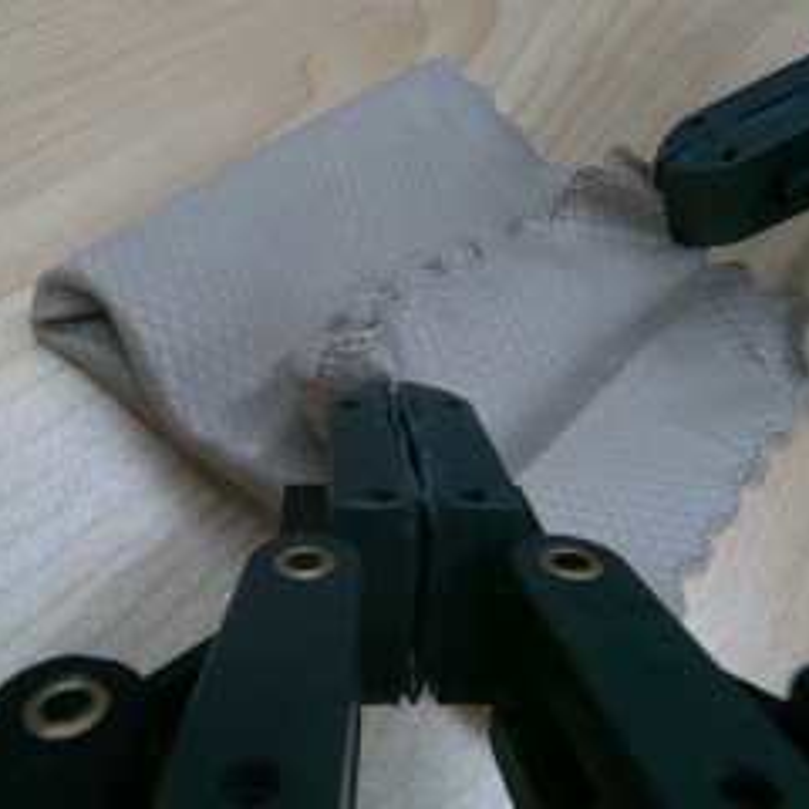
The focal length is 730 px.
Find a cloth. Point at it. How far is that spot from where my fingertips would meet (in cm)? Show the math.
Where the fingertips would meet: at (383, 453), depth ~ 11.4 cm
Cloth: at (392, 251), depth ~ 15.4 cm
Forward = object depth - fingertip depth = 15.4 - 11.4 = 4.0 cm
Right of the fingertips ~ 0.5 cm
Down from the fingertips ~ -4.0 cm
Straight-line distance = sqrt(forward**2 + right**2 + down**2) = sqrt(4.0**2 + 0.5**2 + (-4.0)**2) = 5.7 cm
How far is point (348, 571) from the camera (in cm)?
7.0
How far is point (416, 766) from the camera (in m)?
0.110
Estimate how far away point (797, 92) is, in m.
0.142
